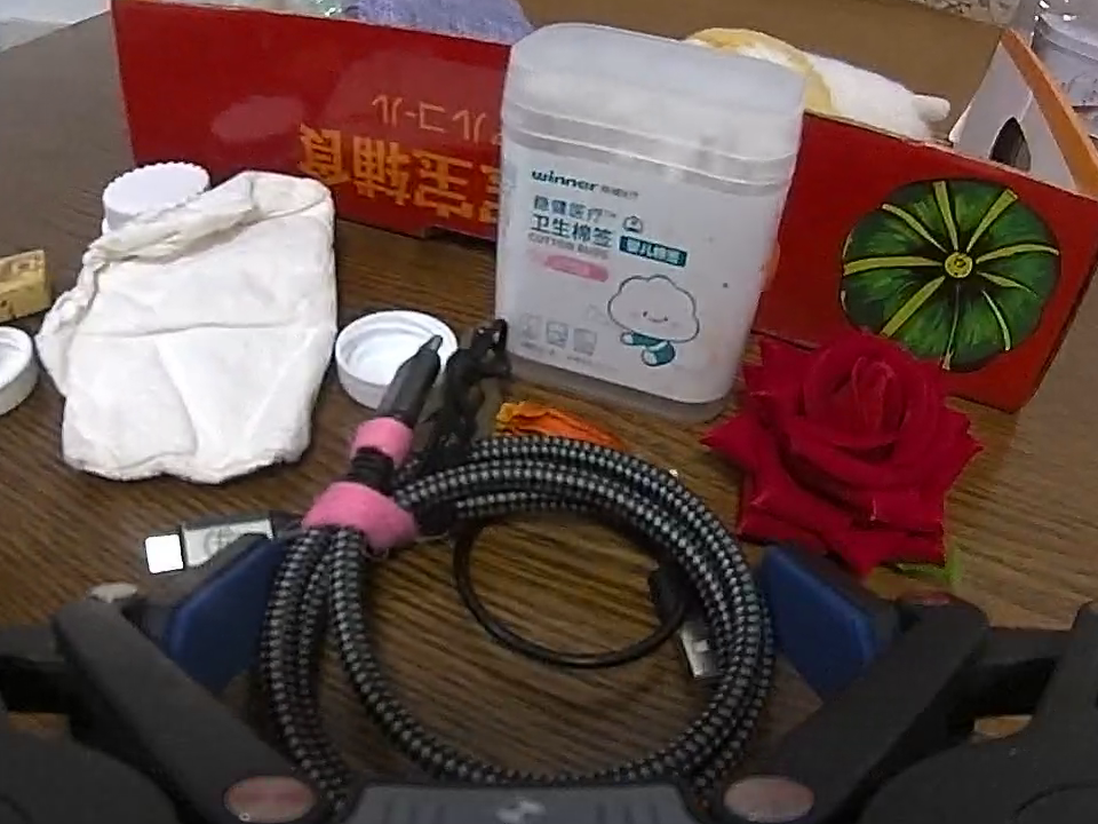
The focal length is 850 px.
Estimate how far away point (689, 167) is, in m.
0.17
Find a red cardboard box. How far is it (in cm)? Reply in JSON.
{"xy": [315, 140], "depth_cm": 25.9}
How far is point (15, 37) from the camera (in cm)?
110.8
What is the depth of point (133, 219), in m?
0.25
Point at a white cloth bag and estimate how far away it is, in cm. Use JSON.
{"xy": [191, 334], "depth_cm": 19.9}
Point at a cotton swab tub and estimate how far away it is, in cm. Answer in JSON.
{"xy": [641, 211], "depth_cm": 17.7}
